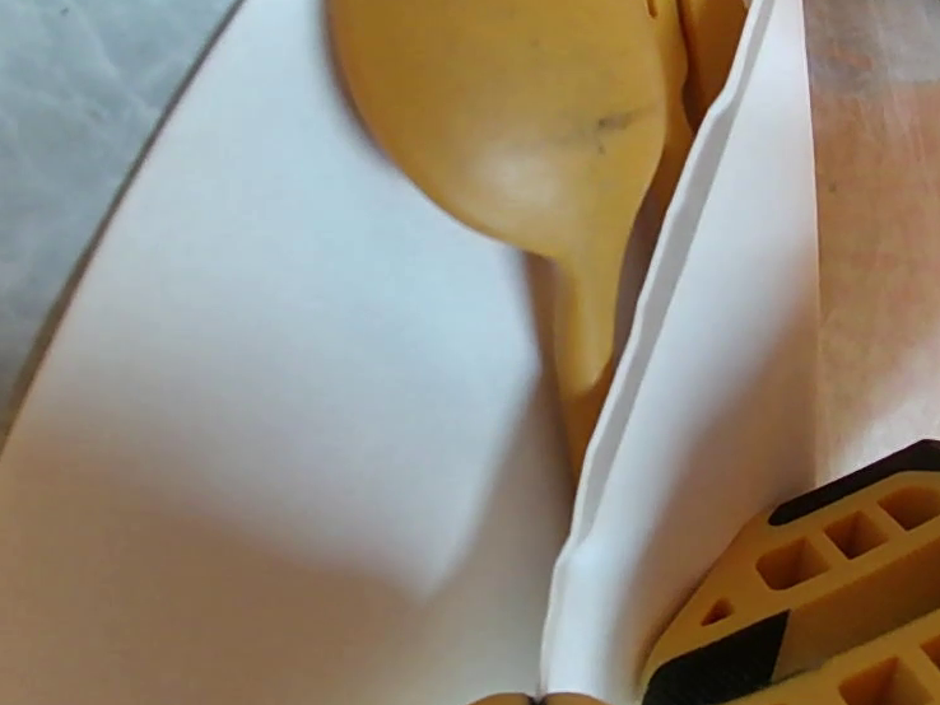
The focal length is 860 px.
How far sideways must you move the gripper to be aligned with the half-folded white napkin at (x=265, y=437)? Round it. 0.02 metres to the left.
